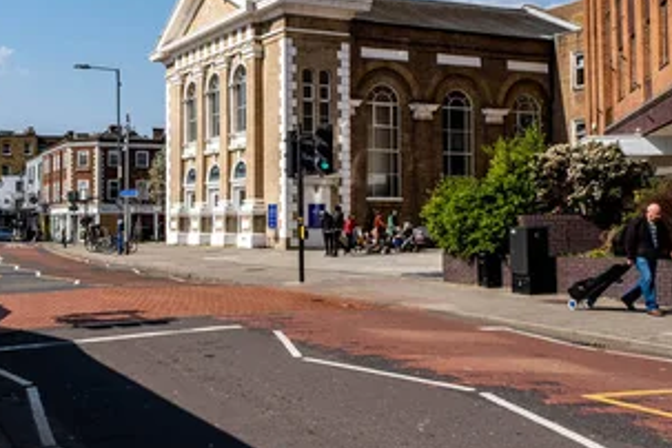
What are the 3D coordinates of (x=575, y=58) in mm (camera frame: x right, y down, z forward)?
(12465, -8738, 53386)

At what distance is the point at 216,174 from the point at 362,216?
873cm

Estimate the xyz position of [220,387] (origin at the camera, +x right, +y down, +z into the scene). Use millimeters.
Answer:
(-1141, 1604, 9677)

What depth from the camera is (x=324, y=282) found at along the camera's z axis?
2466 centimetres

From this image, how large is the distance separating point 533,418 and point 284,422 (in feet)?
6.70

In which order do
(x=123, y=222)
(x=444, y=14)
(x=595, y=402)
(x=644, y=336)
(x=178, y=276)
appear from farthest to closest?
(x=444, y=14)
(x=123, y=222)
(x=178, y=276)
(x=644, y=336)
(x=595, y=402)

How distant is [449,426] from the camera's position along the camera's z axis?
8.02m

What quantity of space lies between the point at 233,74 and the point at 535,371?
1644 inches

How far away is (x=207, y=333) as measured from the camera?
13.6 m

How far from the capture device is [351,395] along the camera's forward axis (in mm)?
9238

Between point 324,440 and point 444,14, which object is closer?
point 324,440

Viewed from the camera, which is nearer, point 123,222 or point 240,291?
point 240,291

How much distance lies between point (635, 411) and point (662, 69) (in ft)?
72.7

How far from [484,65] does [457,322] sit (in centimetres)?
3993

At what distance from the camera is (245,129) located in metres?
49.7

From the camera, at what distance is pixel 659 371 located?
11.4 m

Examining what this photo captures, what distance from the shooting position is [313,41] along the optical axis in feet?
156

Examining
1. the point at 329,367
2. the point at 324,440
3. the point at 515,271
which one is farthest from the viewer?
the point at 515,271

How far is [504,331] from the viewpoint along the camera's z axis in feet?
48.9

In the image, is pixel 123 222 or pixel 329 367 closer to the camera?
pixel 329 367

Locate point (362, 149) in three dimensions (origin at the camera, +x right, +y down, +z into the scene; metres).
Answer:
(1.28, -3.73, 49.64)

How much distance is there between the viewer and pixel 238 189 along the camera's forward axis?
165 feet

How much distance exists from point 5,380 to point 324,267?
2199 cm
